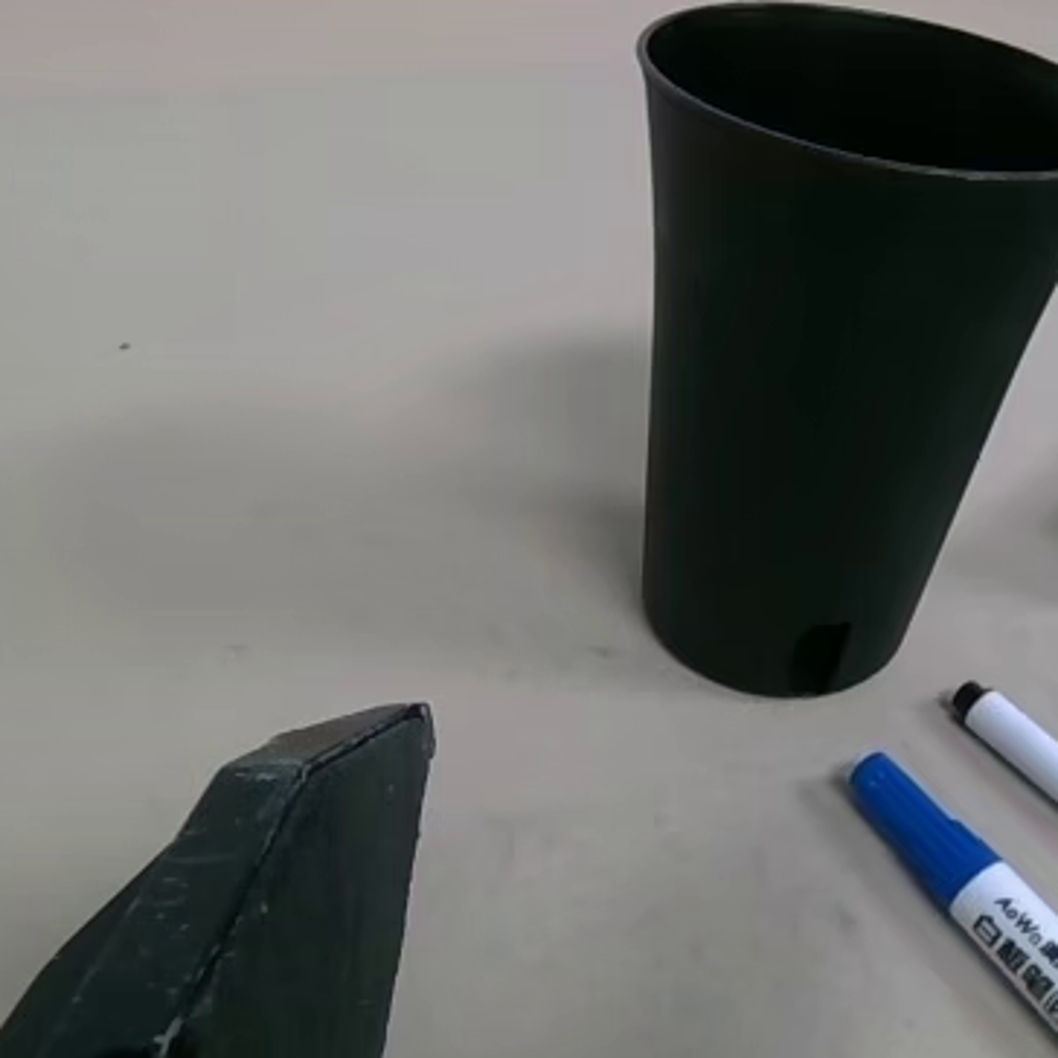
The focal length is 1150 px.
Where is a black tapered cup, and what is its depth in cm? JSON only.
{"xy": [879, 184], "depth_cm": 15.0}
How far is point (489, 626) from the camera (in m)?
0.229
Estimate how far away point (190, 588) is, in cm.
22.4
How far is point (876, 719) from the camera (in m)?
0.224
